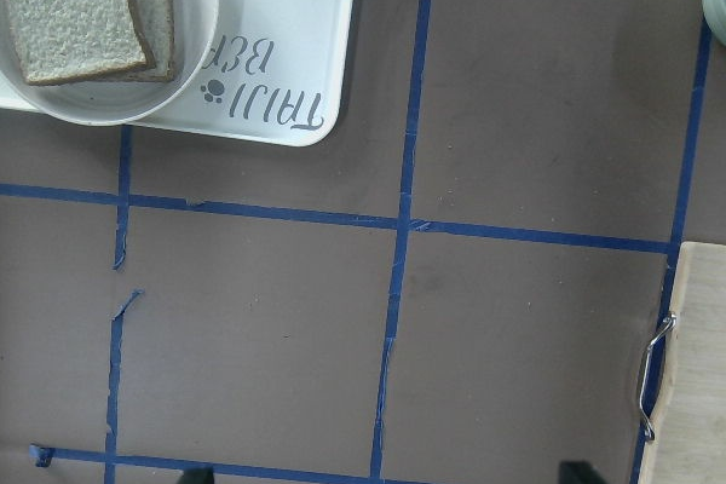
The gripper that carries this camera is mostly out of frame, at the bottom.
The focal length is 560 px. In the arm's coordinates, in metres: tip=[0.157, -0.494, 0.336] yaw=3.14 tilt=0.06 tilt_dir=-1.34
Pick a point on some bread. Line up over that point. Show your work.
Bread: at (70, 36)
Going straight down, the gripper lands at: (361, 318)
Error right in the picture ≈ -0.224 m
Error up in the picture ≈ 0.234 m
Picture right, in the arm's axes = (cos(yaw), sin(yaw)) = (cos(3.14), sin(3.14)) = (-1.000, 0.002)
Picture up, in the arm's axes = (-sin(yaw), cos(yaw)) = (-0.002, -1.000)
Move = error right * picture right + error up * picture up = -0.224 * (-1.000, 0.002) + 0.234 * (-0.002, -1.000) = (0.224, -0.234) m
Goal = tip + move = (0.157, -0.494) + (0.224, -0.234) = (0.381, -0.728) m
Distance to move = sqrt(0.224^2 + (-0.234)^2) = 0.324 m
Lined up to begin with (within 0.02 m)? 0.324 >= 0.02, so no
